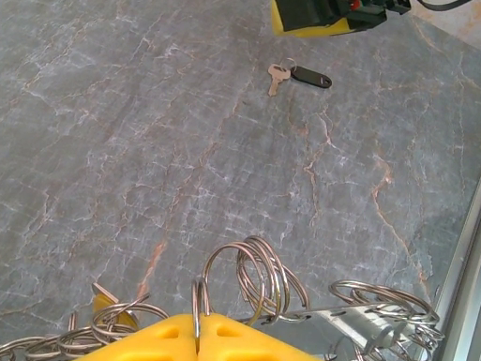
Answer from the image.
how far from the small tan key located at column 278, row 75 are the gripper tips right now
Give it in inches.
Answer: 14.4 inches.
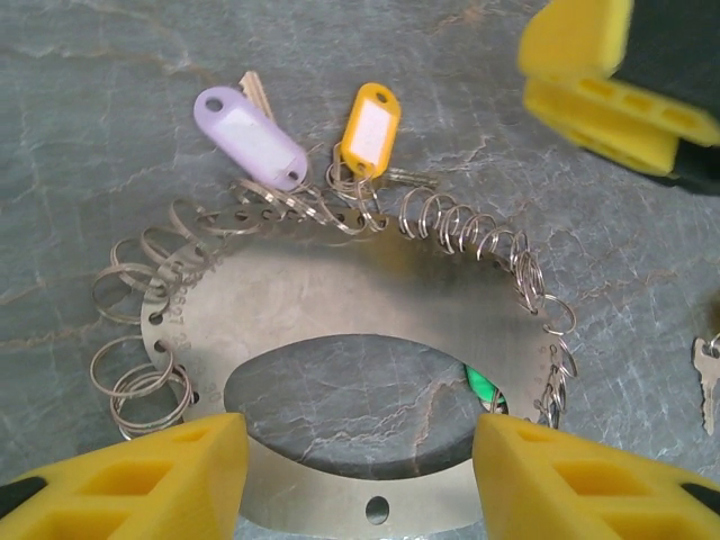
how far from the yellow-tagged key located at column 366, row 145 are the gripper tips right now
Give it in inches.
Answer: 5.0 inches.
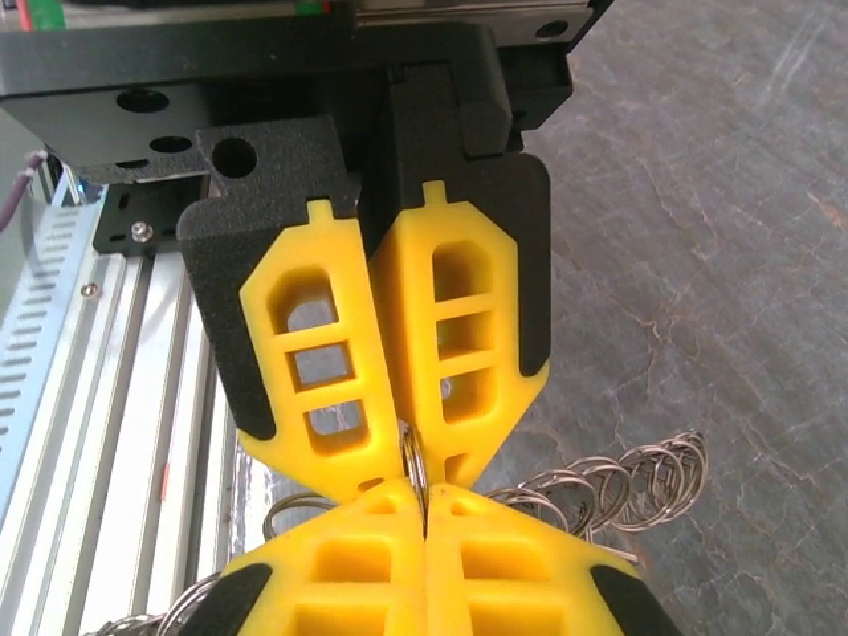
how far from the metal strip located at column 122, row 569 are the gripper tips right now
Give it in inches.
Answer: 8.9 inches.
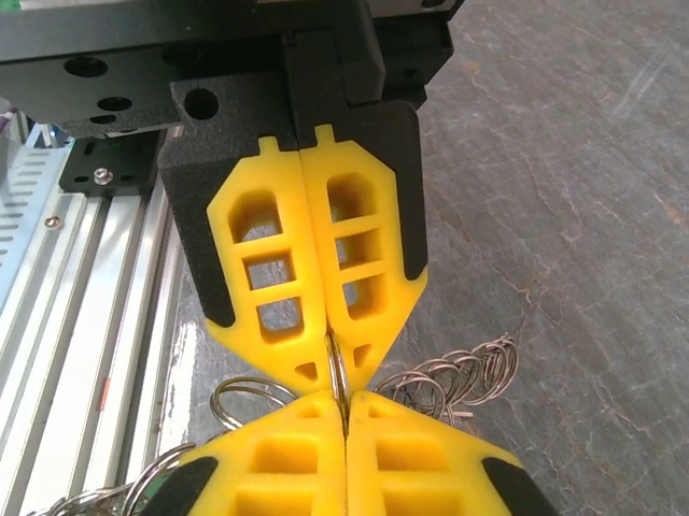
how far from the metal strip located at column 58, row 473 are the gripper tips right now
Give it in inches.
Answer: 8.7 inches.
